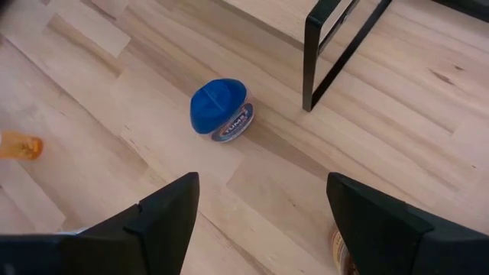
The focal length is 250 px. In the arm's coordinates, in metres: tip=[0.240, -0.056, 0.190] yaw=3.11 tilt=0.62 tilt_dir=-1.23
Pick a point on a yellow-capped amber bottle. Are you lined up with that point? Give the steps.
Yellow-capped amber bottle: pixel (21, 145)
Going straight down, the gripper lands at: (293, 188)
Offset right in the picture ≈ -0.398 m
Offset up in the picture ≈ 0.063 m
Picture right, in the arm's axes = (cos(yaw), sin(yaw)) = (cos(3.11), sin(3.11)) = (-1.000, 0.032)
Picture up, in the arm's axes = (-sin(yaw), cos(yaw)) = (-0.032, -1.000)
Move = offset right × picture right + offset up × picture up = -0.398 × (-1.000, 0.032) + 0.063 × (-0.032, -1.000) = (0.396, -0.076) m
New position = tip + move = (0.240, -0.056) + (0.396, -0.076) = (0.636, -0.132) m
Length of the move = √(0.396² + (-0.076)²) = 0.403 m
Lined up (within 0.02 m)? 0.403 ≥ 0.02, so no
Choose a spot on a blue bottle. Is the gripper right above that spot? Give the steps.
Blue bottle: pixel (221, 106)
Going straight down, the gripper lands at: (293, 188)
Offset right in the picture ≈ -0.063 m
Offset up in the picture ≈ 0.079 m
Picture right, in the arm's axes = (cos(yaw), sin(yaw)) = (cos(3.11), sin(3.11)) = (-1.000, 0.032)
Picture up, in the arm's axes = (-sin(yaw), cos(yaw)) = (-0.032, -1.000)
Move = offset right × picture right + offset up × picture up = -0.063 × (-1.000, 0.032) + 0.079 × (-0.032, -1.000) = (0.060, -0.081) m
New position = tip + move = (0.240, -0.056) + (0.060, -0.081) = (0.300, -0.137) m
Length of the move = √(0.060² + (-0.081)²) = 0.101 m
Lined up (within 0.02 m)? 0.101 ≥ 0.02, so no
